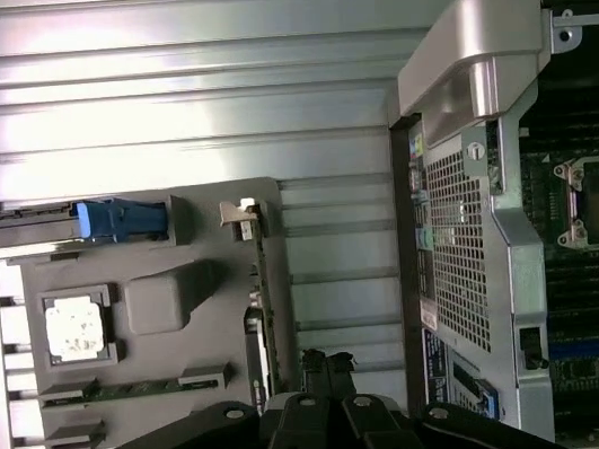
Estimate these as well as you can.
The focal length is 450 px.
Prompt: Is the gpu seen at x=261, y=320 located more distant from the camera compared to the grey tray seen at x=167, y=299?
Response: Yes.

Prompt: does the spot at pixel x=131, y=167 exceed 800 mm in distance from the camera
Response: No.

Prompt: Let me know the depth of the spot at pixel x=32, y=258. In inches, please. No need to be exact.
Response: Maybe 13 in.

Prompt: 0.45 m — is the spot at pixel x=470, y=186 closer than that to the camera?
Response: Yes.

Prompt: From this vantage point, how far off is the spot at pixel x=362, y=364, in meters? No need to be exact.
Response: Looks like 0.37 m.

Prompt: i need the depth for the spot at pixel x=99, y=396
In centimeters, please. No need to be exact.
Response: It's roughly 34 cm from the lens.

